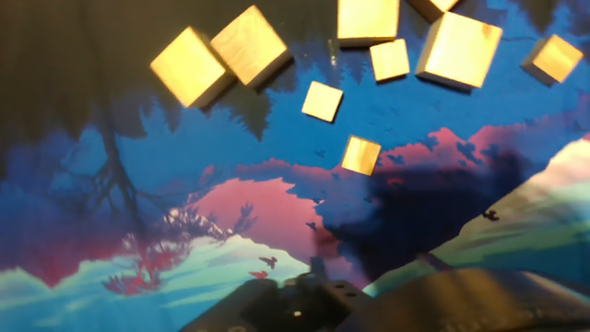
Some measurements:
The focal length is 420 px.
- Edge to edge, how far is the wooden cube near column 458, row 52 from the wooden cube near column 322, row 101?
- About 6.6 cm.
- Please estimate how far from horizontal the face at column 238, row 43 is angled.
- About 1°.
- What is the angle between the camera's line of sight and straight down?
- About 11°.
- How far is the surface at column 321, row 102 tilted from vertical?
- About 89°.
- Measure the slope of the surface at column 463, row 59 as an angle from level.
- About 1°.
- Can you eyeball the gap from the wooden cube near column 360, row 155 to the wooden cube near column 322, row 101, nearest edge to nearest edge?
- About 2.3 cm.
